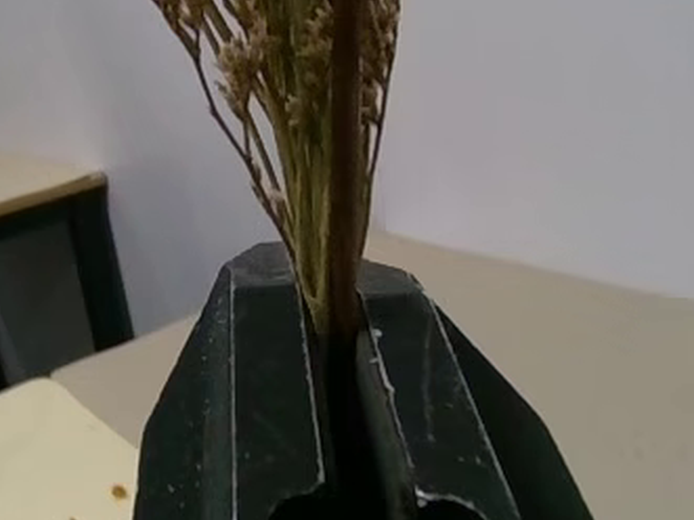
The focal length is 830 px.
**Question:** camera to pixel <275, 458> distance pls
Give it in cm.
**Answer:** The camera is 6.2 centimeters from pixel <275, 458>.

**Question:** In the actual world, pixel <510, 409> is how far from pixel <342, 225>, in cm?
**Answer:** Looks like 2.1 centimeters.

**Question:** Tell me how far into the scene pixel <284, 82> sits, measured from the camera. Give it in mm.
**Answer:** It's about 79 millimeters away.

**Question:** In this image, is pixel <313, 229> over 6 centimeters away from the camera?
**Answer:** Yes.

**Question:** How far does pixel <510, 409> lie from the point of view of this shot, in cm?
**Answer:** Approximately 7.1 centimeters.

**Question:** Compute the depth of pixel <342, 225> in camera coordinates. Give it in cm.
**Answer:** Looks like 7.6 centimeters.

